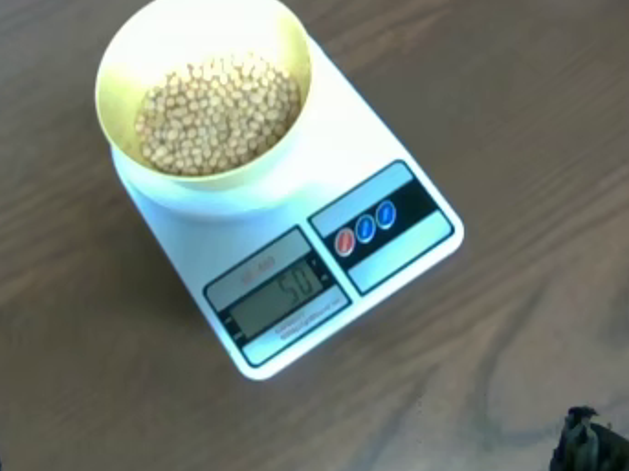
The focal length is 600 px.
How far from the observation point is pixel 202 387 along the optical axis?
337 millimetres

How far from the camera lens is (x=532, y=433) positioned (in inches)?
12.61

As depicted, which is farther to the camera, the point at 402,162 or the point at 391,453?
the point at 402,162

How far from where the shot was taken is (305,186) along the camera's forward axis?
351 millimetres

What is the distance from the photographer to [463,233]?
0.346m

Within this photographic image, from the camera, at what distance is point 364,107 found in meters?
0.368

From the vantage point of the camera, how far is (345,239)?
0.344 metres

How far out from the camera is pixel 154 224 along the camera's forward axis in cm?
34.6

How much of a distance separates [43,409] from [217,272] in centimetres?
13.2

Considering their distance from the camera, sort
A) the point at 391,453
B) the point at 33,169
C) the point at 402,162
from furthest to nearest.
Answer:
the point at 33,169
the point at 402,162
the point at 391,453

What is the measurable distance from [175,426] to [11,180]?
0.202 metres

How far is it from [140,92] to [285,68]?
3.39 inches

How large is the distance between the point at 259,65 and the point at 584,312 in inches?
9.18

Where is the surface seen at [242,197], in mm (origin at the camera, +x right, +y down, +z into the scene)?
(-40, -21, 328)

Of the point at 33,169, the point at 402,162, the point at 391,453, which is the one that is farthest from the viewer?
the point at 33,169

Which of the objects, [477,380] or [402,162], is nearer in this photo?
[477,380]

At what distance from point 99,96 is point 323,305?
0.544 feet

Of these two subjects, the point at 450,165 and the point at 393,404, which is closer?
the point at 393,404

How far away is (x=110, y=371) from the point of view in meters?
0.344

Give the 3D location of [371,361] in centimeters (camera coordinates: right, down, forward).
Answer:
(3.1, 7.1, 33.7)

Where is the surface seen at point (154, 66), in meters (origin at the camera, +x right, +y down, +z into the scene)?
(-0.095, -0.100, 0.350)

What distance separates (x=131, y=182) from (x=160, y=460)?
6.16 inches

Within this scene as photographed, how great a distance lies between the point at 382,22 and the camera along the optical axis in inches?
16.37
